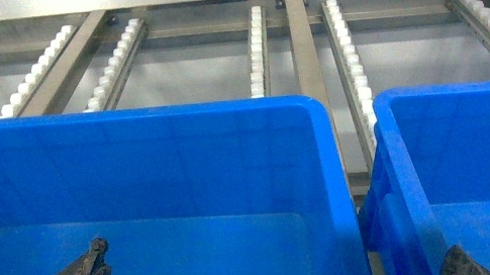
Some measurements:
Question: To get my fingers lined up with the blue box at x=219, y=202, which way and how far do I move sideways?
Answer: left by 3.5 cm

Question: How far should I advance the hand so its fingertips are level with the blue box at x=219, y=202?
Answer: 31.8 cm

